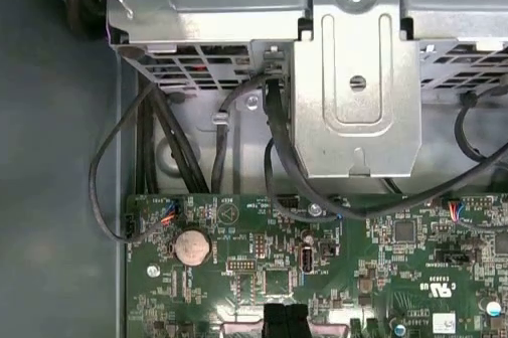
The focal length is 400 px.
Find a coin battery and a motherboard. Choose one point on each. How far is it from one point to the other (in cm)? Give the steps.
Coin battery: pixel (191, 244), depth ≈ 22.7 cm
Motherboard: pixel (396, 252), depth ≈ 23.1 cm
Gap in the image plane ≈ 11.8 cm
Depth gap = 23.1 − 22.7 = 0.4 cm
Distance = √(gap in the image plane² + depth gap²) = √(11.8² + 0.4²) = 11.8 cm
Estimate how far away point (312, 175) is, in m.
0.15
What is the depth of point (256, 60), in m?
0.18
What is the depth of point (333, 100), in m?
0.15
